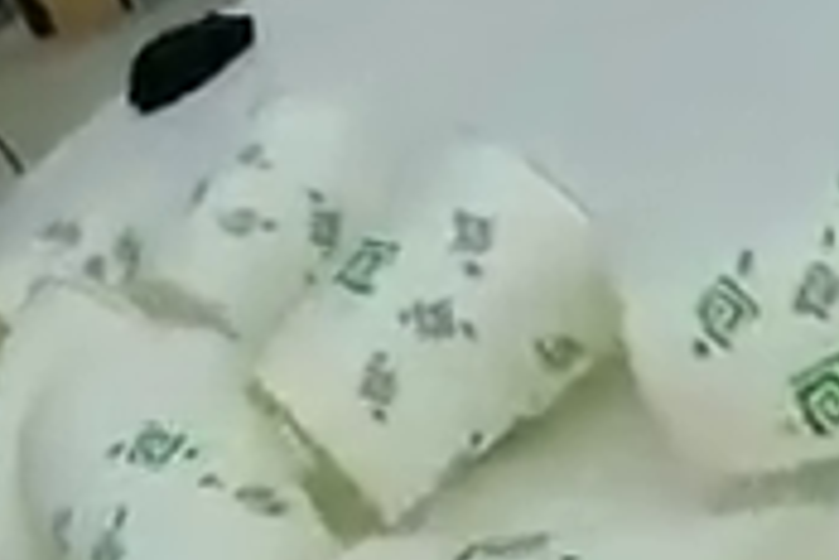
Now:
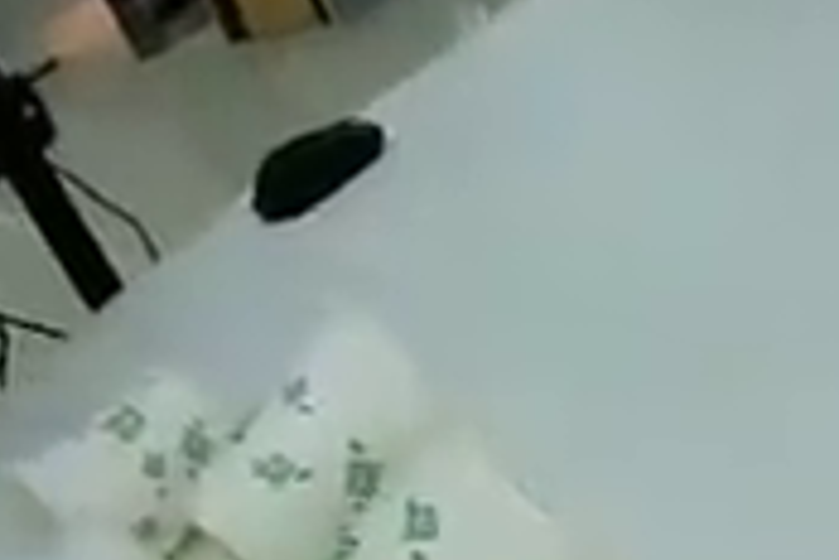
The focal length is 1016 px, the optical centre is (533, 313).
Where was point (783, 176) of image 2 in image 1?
out of view
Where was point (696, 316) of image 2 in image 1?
[614, 98]
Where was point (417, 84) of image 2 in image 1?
out of view
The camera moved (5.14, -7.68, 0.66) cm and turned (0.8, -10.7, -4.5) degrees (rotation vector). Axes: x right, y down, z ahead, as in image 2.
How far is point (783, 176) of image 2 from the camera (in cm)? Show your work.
In image 1: out of view, so can't triangulate
Depth: about 44.8 cm
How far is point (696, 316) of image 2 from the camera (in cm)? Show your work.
In image 1: (614, 98)
Lens distortion: small
Corrected for the turn = (614, 98) rotated by (-0.8, 10.7, 4.5) degrees = (826, 120)
Disparity in y = 120 - 316 = -196 px
Pixels from centre = 120 - 313 = -193 px
Depth = (focal length * move down - pixels from centre * move ahead) / disparity = (1016 * (-7.68) - (-193) * 0.66) / (-196) = (-7802.88 - (-127.38)) / (-196) = -7675.5 / (-196) = 39.2 cm
